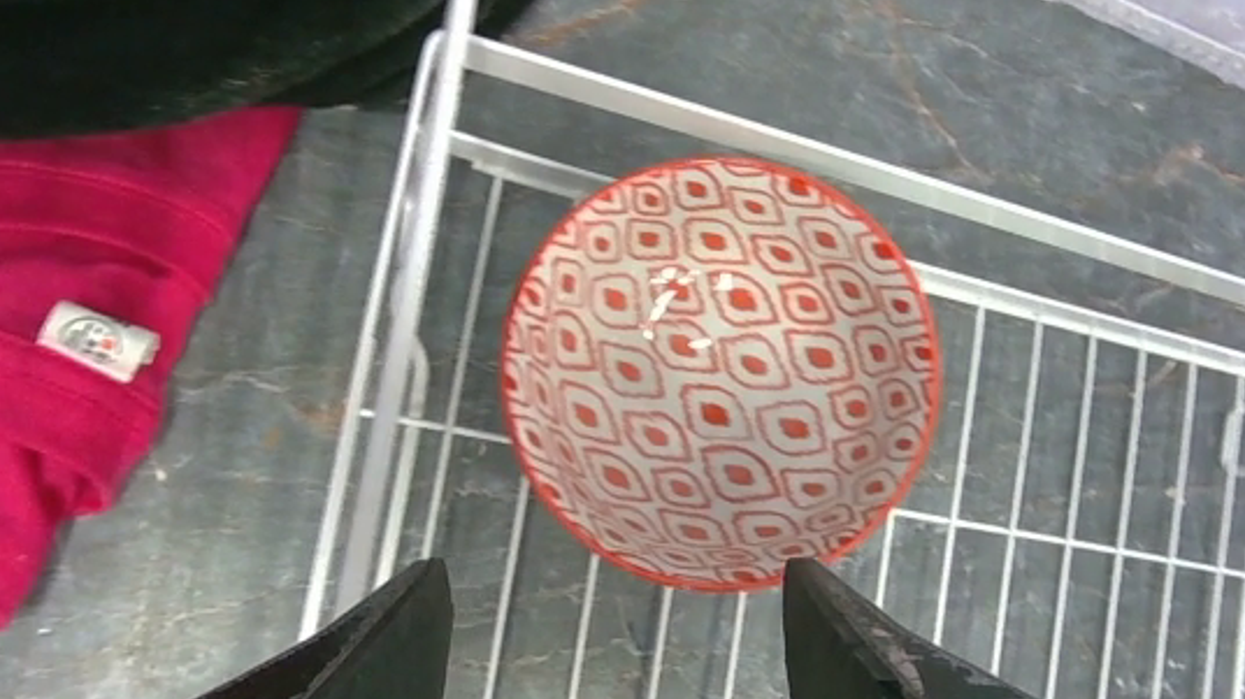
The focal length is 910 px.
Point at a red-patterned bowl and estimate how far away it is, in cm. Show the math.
Pixel: (718, 365)
Edges: (721, 159), (721, 588)
Size in pixels = 588 - 159 = 429 px
True size: about 11.9 cm
Distance from the camera = focal length * true size / size in pixels = 910 * 11.9 / 429 = 25.2 cm
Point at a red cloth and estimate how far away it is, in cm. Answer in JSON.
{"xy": [1, 440], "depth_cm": 25.6}
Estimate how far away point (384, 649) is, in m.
0.107
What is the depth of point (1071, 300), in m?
0.406
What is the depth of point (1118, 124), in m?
0.420
